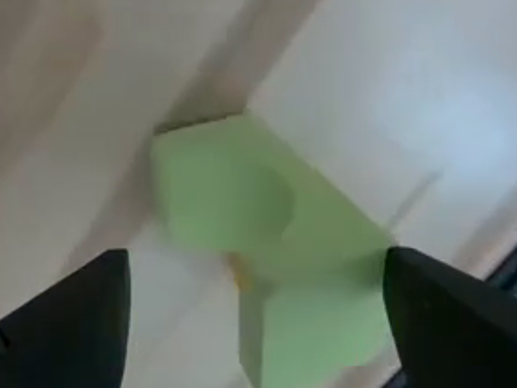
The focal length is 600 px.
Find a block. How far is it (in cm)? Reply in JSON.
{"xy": [317, 230], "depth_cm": 11.7}
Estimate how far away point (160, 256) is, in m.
0.168
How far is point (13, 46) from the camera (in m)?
0.128
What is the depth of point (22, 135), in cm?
13.9
